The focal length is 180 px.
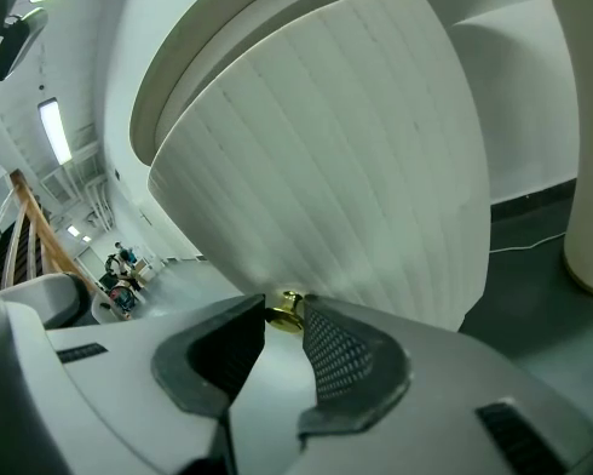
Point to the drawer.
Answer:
(327, 144)

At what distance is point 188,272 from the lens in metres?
2.548

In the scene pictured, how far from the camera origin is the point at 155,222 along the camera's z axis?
2469 mm

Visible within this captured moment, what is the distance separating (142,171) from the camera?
1.540 m

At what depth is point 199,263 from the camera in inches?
100.75

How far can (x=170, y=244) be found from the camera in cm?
291.2

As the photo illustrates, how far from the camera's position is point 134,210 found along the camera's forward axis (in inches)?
108.59

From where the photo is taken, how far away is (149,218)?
2.538 m

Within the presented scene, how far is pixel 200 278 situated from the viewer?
2.077m
